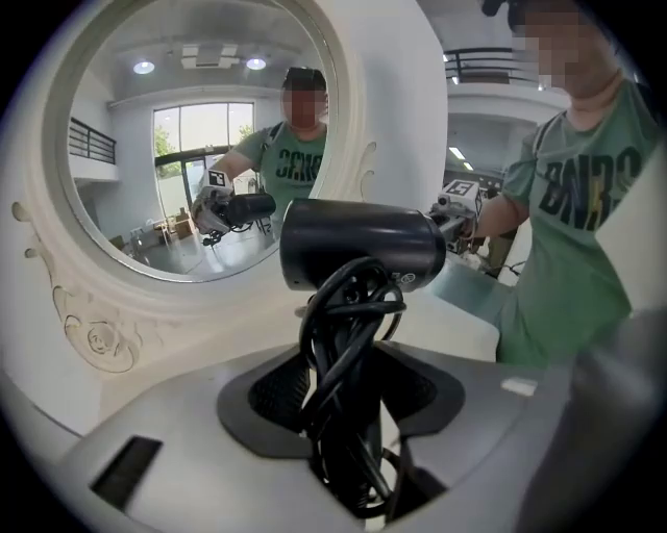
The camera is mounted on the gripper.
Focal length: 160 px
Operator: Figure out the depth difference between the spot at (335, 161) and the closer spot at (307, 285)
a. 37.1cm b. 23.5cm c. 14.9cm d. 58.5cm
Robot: c. 14.9cm
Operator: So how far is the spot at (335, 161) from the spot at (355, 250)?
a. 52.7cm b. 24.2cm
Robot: b. 24.2cm
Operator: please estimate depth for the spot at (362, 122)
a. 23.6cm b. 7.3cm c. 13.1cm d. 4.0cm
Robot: a. 23.6cm
